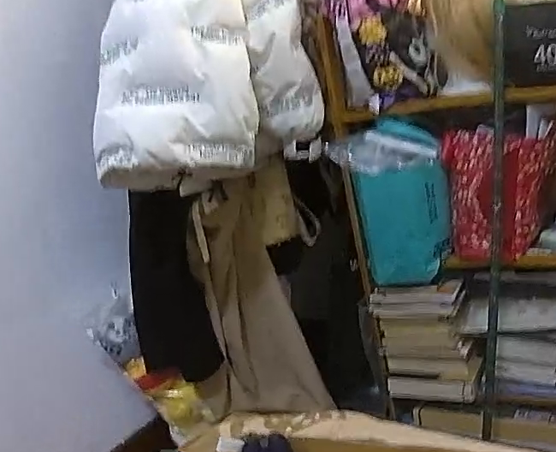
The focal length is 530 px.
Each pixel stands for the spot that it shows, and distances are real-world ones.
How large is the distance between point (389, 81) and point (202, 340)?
676 millimetres

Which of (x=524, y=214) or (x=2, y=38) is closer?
(x=524, y=214)

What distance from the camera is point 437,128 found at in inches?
39.38

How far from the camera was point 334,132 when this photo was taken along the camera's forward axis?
107.0cm

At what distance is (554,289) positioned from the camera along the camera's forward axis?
96.7cm

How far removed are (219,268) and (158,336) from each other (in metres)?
0.203

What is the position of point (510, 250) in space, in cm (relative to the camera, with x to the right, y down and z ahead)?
(43.5, 4.0, 92.9)

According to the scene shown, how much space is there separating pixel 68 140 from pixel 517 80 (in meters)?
1.028

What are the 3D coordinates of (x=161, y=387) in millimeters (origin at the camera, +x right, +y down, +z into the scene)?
(-290, 365, 1197)

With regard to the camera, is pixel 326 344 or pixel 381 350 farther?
pixel 326 344

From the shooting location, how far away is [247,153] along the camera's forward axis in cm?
91.5

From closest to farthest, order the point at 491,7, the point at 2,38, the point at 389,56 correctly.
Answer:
the point at 491,7, the point at 389,56, the point at 2,38

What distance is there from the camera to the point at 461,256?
3.278ft

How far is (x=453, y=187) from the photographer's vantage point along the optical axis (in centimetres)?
97.9

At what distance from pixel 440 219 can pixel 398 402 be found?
1.567 feet

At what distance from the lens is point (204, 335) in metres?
1.164

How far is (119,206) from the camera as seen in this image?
134.1 centimetres

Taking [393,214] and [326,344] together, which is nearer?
[393,214]

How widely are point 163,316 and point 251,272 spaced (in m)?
0.217

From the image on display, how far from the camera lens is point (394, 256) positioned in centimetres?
103.8

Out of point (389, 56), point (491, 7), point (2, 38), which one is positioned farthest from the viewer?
point (2, 38)

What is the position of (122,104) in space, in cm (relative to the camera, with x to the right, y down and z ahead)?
(-26.7, -20.5, 84.8)

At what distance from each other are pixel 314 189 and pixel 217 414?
583mm
